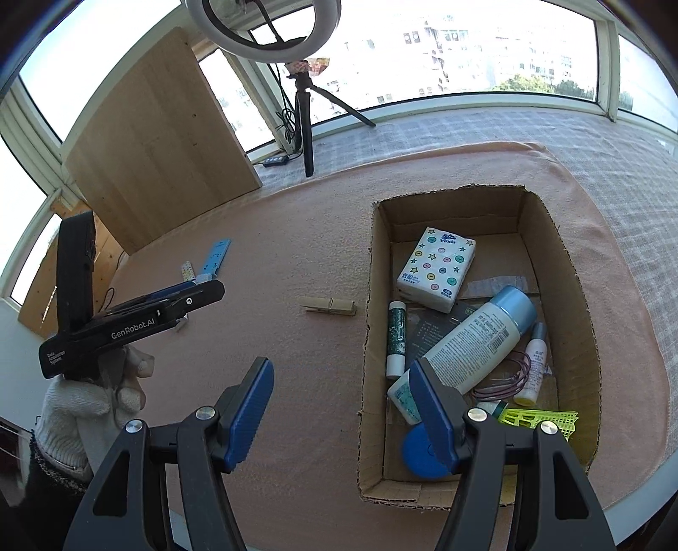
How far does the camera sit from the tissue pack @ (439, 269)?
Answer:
about 0.218 meters
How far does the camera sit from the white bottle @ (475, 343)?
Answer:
about 0.180 meters
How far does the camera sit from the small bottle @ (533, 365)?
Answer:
about 0.159 meters
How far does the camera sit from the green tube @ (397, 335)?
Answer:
about 0.220 meters
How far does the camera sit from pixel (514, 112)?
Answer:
about 0.368 meters
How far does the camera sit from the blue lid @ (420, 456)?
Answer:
about 0.164 meters
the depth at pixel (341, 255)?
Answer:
about 0.314 meters
